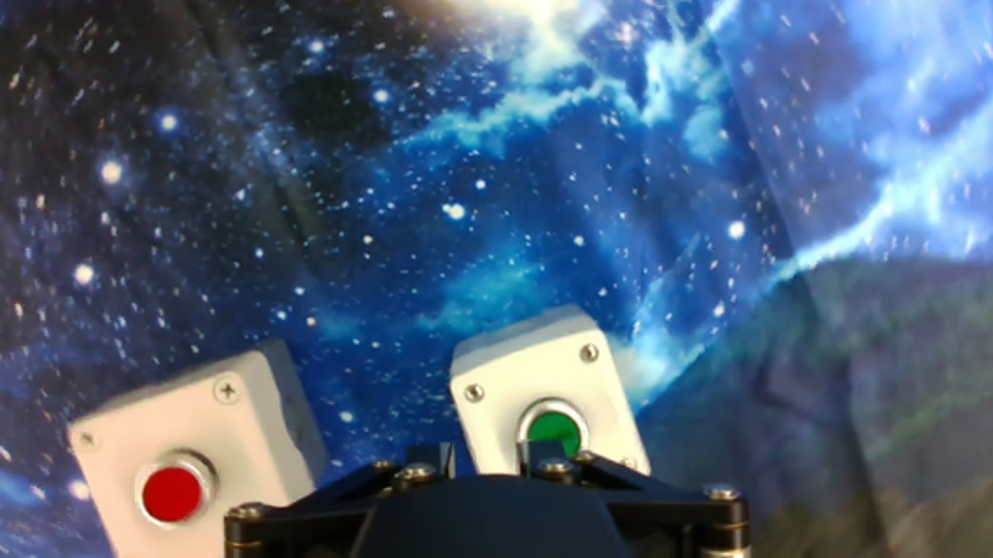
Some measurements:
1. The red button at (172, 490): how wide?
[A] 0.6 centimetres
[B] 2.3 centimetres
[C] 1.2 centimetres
[B]
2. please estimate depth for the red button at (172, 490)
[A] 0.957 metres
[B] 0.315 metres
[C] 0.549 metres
[B]
